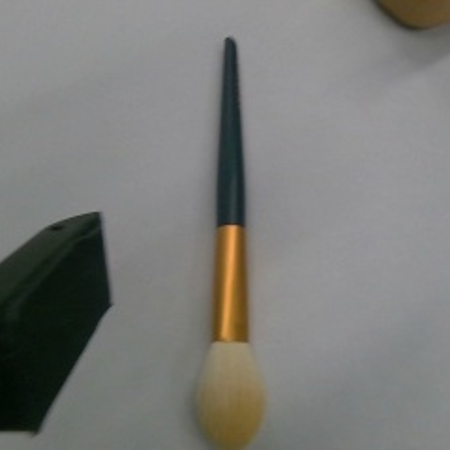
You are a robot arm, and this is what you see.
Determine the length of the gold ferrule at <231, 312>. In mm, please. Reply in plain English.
The actual length of the gold ferrule at <231, 312> is close to 45 mm.

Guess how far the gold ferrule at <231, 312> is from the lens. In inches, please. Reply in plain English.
From the lens, the gold ferrule at <231, 312> is about 6 in away.

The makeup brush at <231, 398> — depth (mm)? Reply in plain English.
The makeup brush at <231, 398> lies at roughly 140 mm from the camera.

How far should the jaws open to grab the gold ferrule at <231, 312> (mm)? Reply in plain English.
The gold ferrule at <231, 312> is approximately 13 mm in width.

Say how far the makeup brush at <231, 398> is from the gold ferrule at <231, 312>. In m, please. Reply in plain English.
Going straight from the makeup brush at <231, 398> to the gold ferrule at <231, 312> covers 0.03 m.

